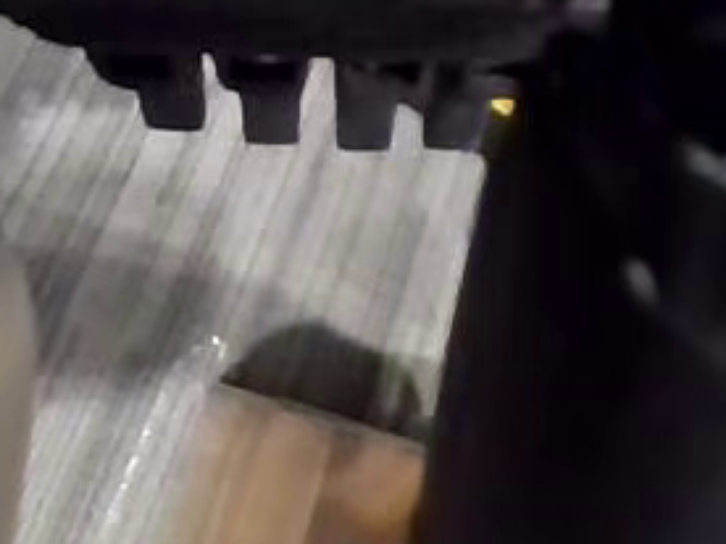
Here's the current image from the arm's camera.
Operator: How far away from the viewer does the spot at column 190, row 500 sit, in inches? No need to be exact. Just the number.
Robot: 30
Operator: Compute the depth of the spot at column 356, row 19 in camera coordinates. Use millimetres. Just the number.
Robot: 64
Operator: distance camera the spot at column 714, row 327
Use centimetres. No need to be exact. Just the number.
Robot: 4
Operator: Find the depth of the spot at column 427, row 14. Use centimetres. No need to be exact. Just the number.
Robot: 6
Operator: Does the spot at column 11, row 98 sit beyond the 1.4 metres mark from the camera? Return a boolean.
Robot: false
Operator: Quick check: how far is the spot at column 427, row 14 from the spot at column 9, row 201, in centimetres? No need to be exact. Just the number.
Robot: 67
